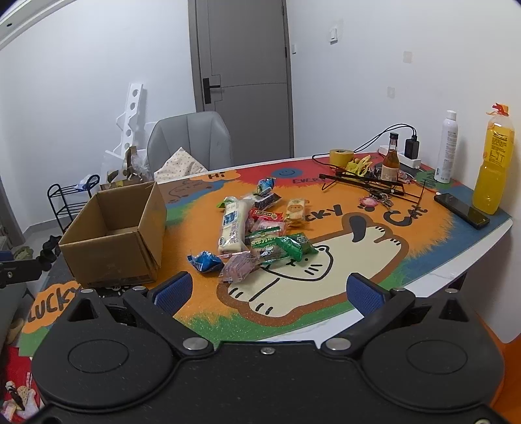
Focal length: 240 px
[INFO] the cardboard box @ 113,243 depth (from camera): 0.30 m
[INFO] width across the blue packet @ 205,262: 0.03 m
